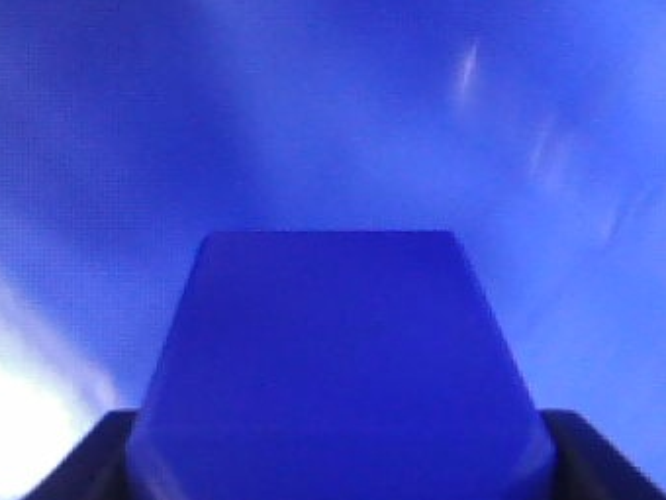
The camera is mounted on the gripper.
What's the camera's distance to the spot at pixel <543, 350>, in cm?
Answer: Around 23.9 cm
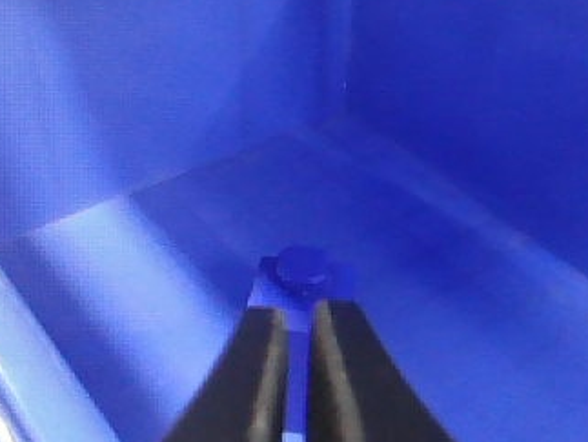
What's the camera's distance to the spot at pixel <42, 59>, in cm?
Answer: Around 49.5 cm
